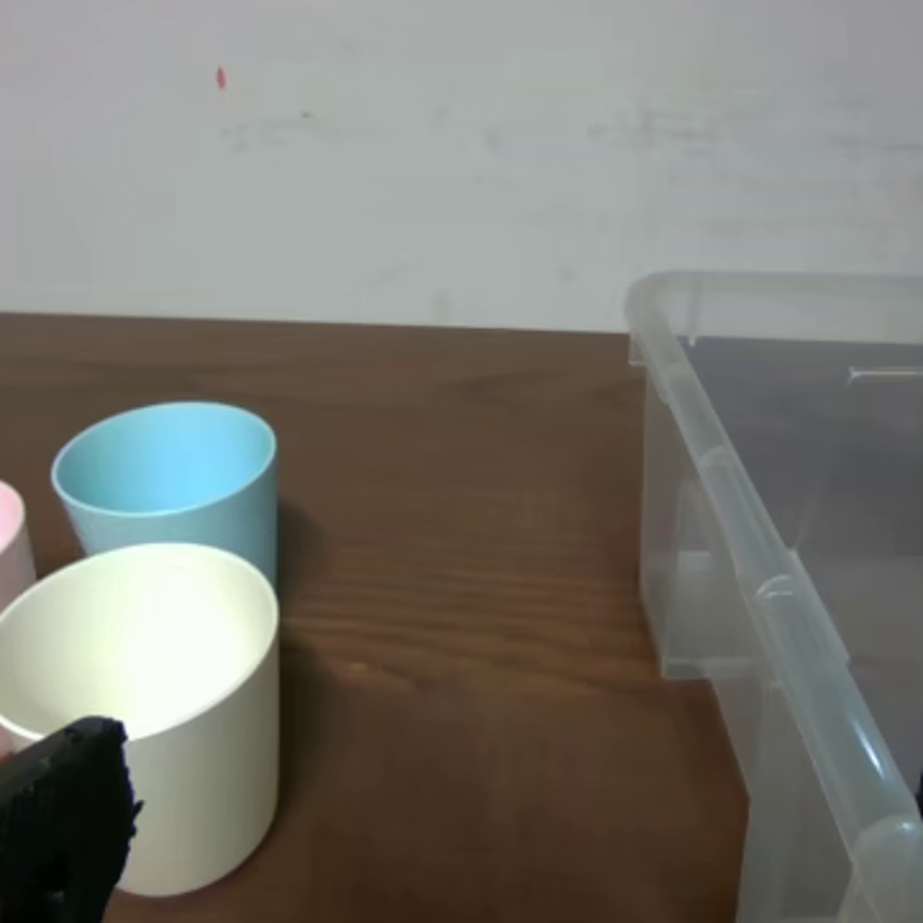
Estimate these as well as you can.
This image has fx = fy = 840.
Where would you grab the light blue cup, its right or left side, to pull it out toward the nearest side edge of the image?
left
Would pulling the container near (901, 421) to the right bring it closer to the centre of the photo?
no
